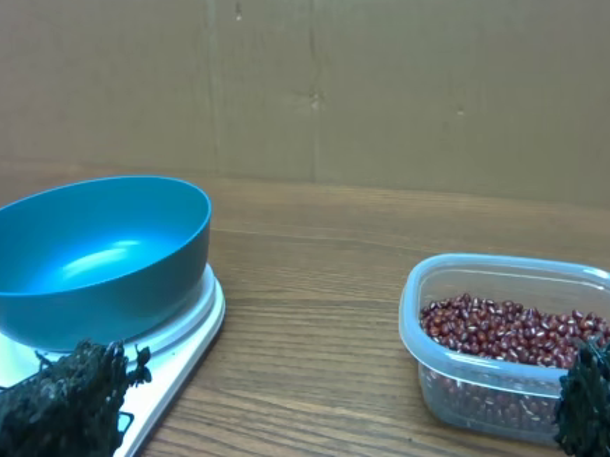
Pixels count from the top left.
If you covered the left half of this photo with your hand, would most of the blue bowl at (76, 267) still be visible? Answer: no
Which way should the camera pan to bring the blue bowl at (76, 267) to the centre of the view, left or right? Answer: left
